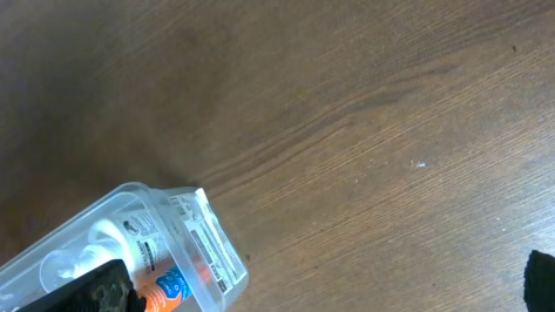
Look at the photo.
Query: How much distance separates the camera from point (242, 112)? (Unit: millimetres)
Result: 369 millimetres
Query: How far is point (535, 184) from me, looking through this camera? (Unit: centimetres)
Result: 29.7 centimetres
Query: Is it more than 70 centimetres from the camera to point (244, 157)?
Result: Nope
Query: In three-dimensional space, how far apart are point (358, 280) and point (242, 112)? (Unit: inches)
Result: 7.5 inches
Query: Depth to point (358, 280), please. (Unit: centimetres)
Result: 34.3 centimetres
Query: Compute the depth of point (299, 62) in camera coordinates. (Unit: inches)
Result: 13.8 inches
